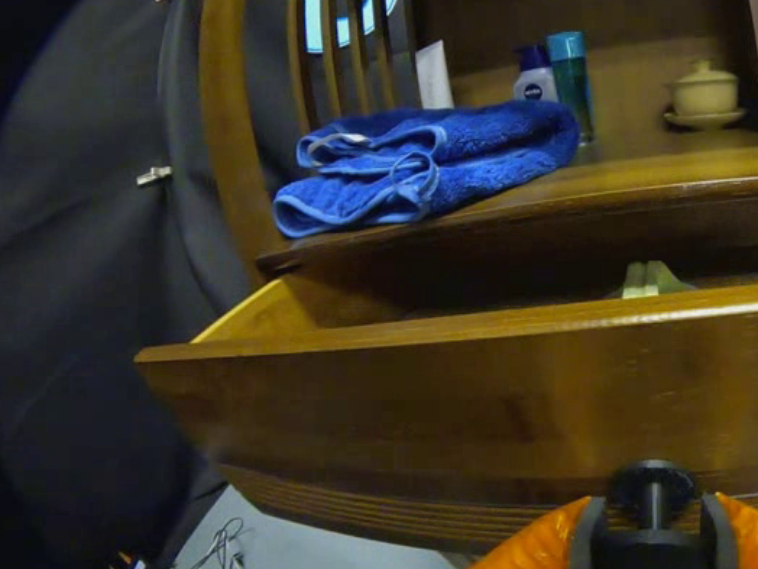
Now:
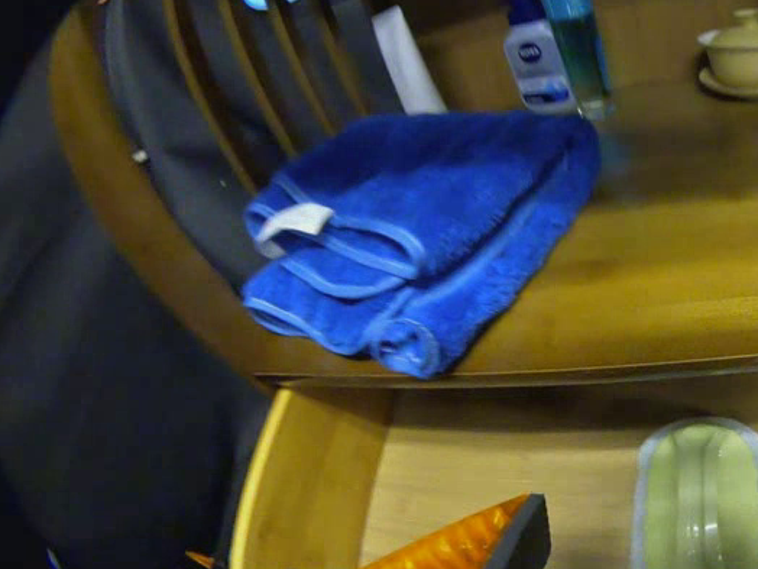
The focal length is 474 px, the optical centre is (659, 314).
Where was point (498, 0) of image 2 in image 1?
[513, 51]
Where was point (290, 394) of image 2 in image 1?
[283, 278]
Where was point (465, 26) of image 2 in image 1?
[485, 74]
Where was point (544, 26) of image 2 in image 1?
[546, 70]
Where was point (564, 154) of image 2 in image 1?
[554, 131]
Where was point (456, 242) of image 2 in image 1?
[469, 140]
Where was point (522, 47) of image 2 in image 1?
[527, 88]
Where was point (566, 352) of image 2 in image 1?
[536, 202]
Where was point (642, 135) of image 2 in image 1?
[615, 145]
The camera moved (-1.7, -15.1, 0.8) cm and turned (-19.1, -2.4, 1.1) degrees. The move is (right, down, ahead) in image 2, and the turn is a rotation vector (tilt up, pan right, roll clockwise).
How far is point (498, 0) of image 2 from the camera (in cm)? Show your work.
Same point in image 1: (513, 51)
Lens distortion: too large to triangulate
Depth by eye ≈ 32.4 cm
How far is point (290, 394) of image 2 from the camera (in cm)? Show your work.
Same point in image 1: (283, 278)
Lens distortion: too large to triangulate
Depth by eye ≈ 21.8 cm
